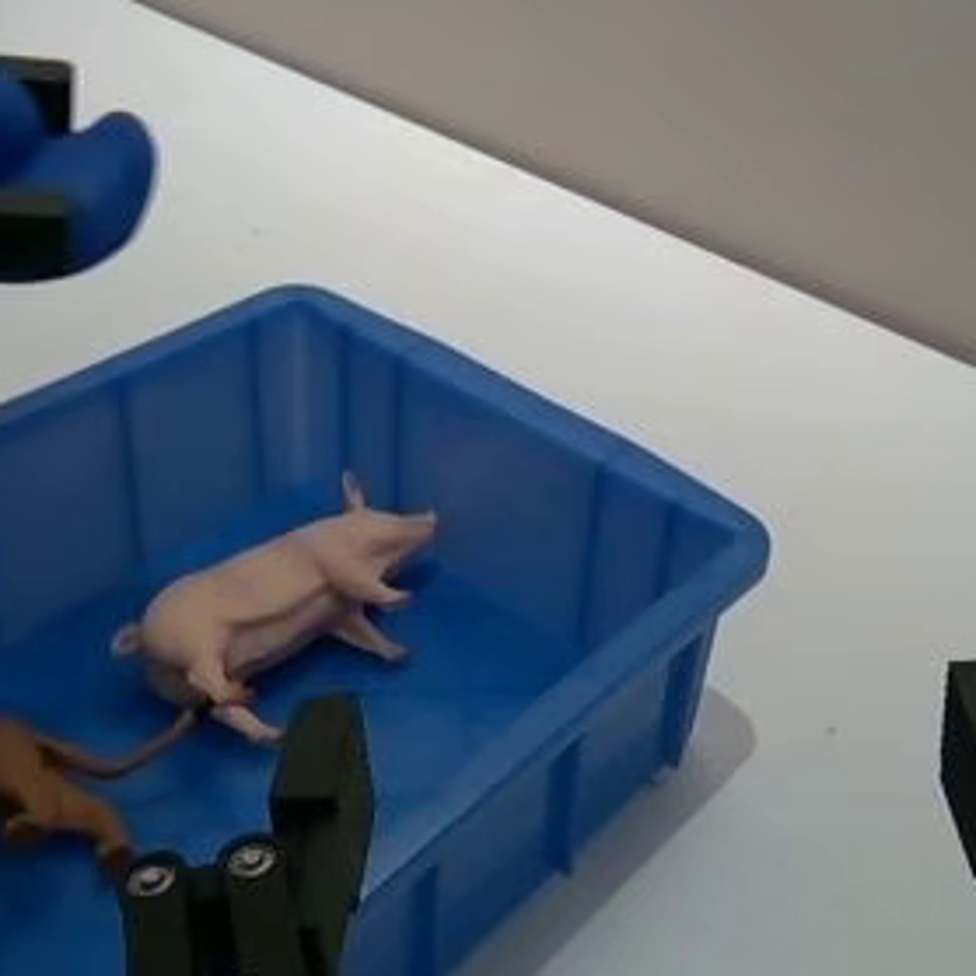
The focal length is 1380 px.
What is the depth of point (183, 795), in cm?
33.9
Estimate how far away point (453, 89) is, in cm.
68.6
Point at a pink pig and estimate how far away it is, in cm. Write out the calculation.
Pixel: (239, 617)
Edges: (167, 699), (436, 522)
Size in the image = √((436 - 167)² + (699 - 522)²) = 322 px
True size ≈ 9.0 cm
Depth = focal length × true size / size in the image = 1380 × 9.0 / 322 = 38.6 cm
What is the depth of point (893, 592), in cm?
44.0
